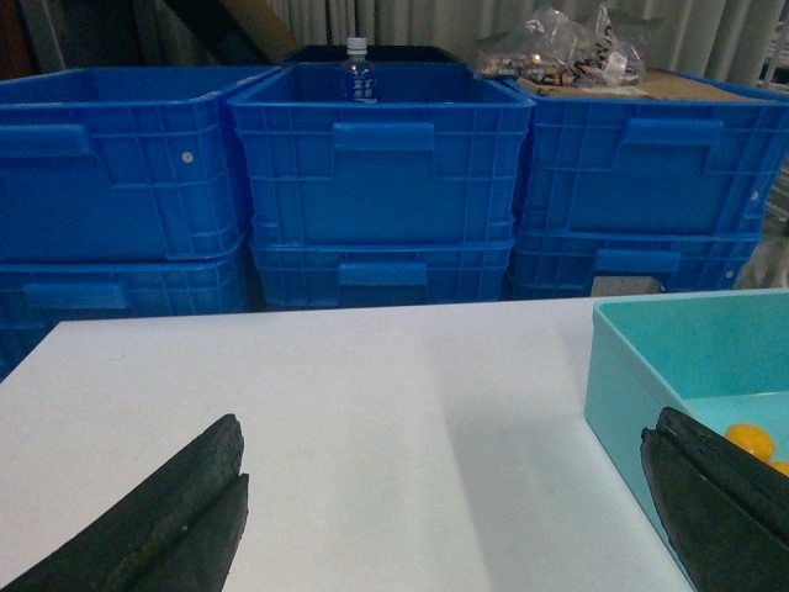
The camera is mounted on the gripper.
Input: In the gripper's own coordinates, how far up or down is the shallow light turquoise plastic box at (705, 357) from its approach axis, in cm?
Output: 16.6 cm down
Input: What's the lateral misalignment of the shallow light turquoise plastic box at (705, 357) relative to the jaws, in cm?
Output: 23.5 cm right
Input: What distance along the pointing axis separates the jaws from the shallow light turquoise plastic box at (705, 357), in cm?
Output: 24.8 cm
